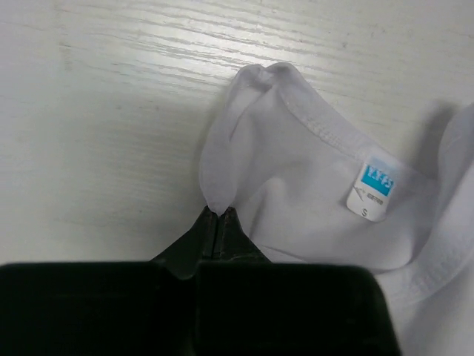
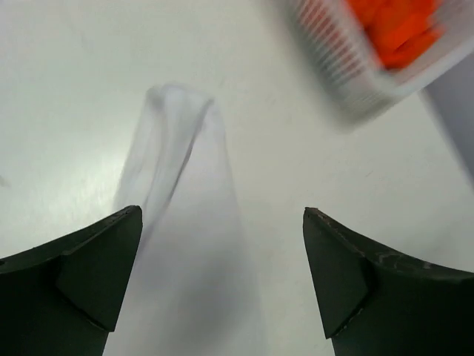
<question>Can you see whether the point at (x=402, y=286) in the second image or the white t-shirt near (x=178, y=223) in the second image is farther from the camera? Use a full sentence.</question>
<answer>Of the point at (x=402, y=286) in the second image and the white t-shirt near (x=178, y=223) in the second image, the more remote from the camera is the white t-shirt near (x=178, y=223) in the second image.</answer>
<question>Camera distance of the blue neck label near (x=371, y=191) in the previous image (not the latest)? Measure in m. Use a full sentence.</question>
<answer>Seen from the camera, the blue neck label near (x=371, y=191) in the previous image (not the latest) lies at a depth of 0.155m.</answer>
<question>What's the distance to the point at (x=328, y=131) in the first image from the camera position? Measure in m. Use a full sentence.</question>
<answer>The distance between the lens and the point at (x=328, y=131) in the first image is 0.146m.</answer>
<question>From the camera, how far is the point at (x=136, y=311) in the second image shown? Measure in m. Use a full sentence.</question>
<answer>Looking through the camera, the point at (x=136, y=311) in the second image shown is about 0.310m away.</answer>
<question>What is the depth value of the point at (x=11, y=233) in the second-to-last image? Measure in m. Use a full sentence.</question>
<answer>Seen from the camera, the point at (x=11, y=233) in the second-to-last image lies at a depth of 0.151m.</answer>
